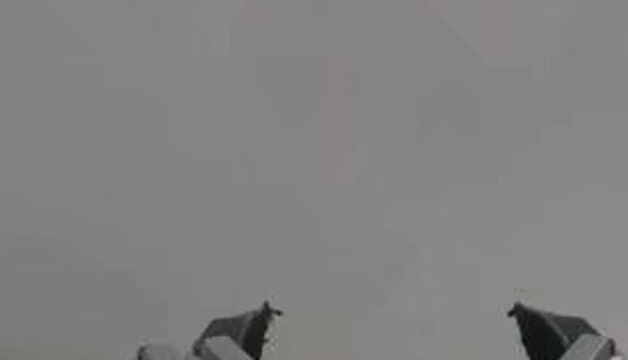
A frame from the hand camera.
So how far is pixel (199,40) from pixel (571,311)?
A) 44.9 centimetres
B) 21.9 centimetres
A
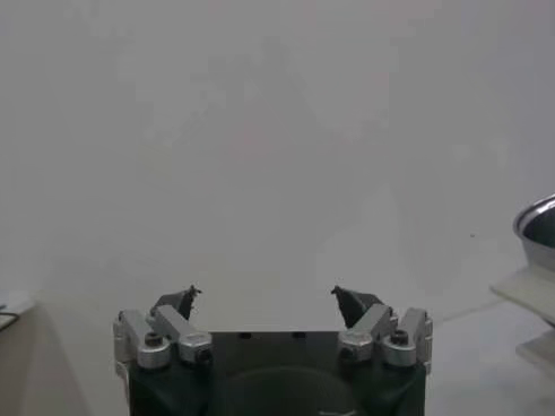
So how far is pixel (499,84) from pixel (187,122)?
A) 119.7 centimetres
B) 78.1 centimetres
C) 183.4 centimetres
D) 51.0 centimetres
D
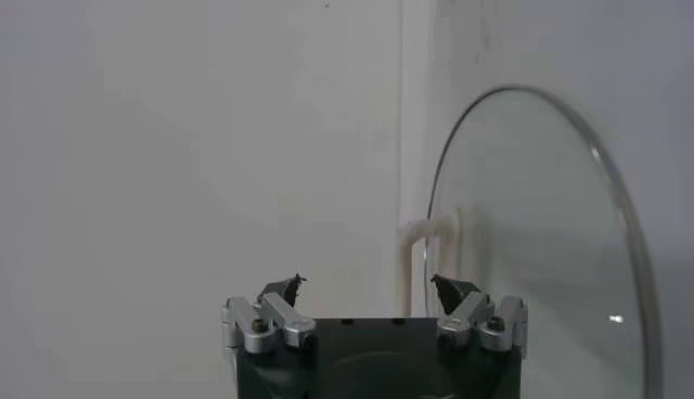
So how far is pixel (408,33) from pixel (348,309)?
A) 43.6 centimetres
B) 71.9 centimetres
A
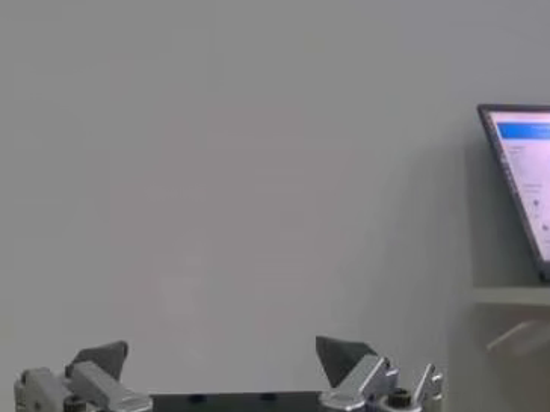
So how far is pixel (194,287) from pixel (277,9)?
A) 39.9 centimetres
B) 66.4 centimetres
A
